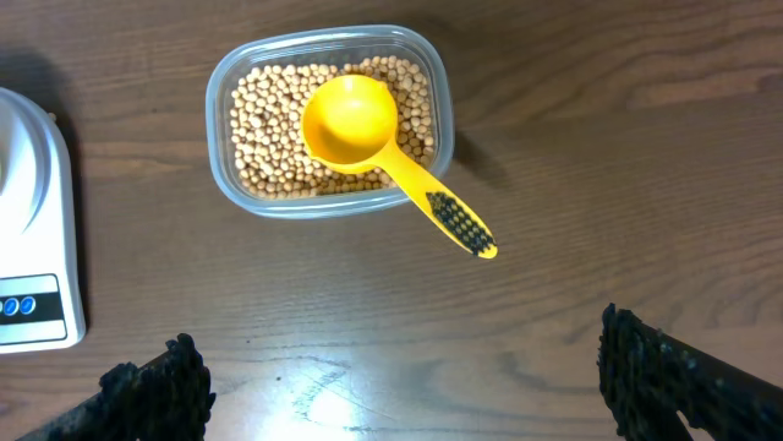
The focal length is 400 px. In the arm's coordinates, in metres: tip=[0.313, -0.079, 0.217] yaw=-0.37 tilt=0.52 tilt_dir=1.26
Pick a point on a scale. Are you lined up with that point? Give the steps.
Scale: at (42, 314)
Spot straight below the gripper: (398, 286)
Offset right in the picture ≈ -0.286 m
Offset up in the picture ≈ -0.023 m
Picture right, in the arm's axes = (cos(yaw), sin(yaw)) = (cos(-0.37), sin(-0.37)) = (0.932, -0.362)
Picture up, in the arm's axes = (-sin(yaw), cos(yaw)) = (0.362, 0.932)
Move = offset right × picture right + offset up × picture up = -0.286 × (0.932, -0.362) + (-0.023) × (0.362, 0.932) = (-0.275, 0.082) m
New position = tip + move = (0.313, -0.079) + (-0.275, 0.082) = (0.038, 0.003) m
Length of the move = √((-0.275)² + 0.082²) = 0.287 m
Lined up (within 0.02 m)? 0.287 ≥ 0.02, so no
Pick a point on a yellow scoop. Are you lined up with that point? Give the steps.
Yellow scoop: at (349, 118)
Spot straight below the gripper: (398, 286)
Offset right in the picture ≈ -0.032 m
Offset up in the picture ≈ 0.118 m
Picture right, in the arm's axes = (cos(yaw), sin(yaw)) = (cos(-0.37), sin(-0.37)) = (0.932, -0.362)
Picture up, in the arm's axes = (-sin(yaw), cos(yaw)) = (0.362, 0.932)
Move = offset right × picture right + offset up × picture up = -0.032 × (0.932, -0.362) + 0.118 × (0.362, 0.932) = (0.013, 0.122) m
New position = tip + move = (0.313, -0.079) + (0.013, 0.122) = (0.326, 0.043) m
Length of the move = √(0.013² + 0.122²) = 0.123 m
Lined up (within 0.02 m)? 0.123 ≥ 0.02, so no
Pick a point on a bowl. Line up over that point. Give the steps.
Bowl: at (338, 47)
Spot straight below the gripper: (398, 286)
Offset right in the picture ≈ -0.039 m
Offset up in the picture ≈ 0.164 m
Picture right, in the arm's axes = (cos(yaw), sin(yaw)) = (cos(-0.37), sin(-0.37)) = (0.932, -0.362)
Picture up, in the arm's axes = (-sin(yaw), cos(yaw)) = (0.362, 0.932)
Move = offset right × picture right + offset up × picture up = -0.039 × (0.932, -0.362) + 0.164 × (0.362, 0.932) = (0.023, 0.167) m
New position = tip + move = (0.313, -0.079) + (0.023, 0.167) = (0.336, 0.088) m
Length of the move = √(0.023² + 0.167²) = 0.169 m
Lined up before the move (within 0.02 m)? 0.169 ≥ 0.02, so no
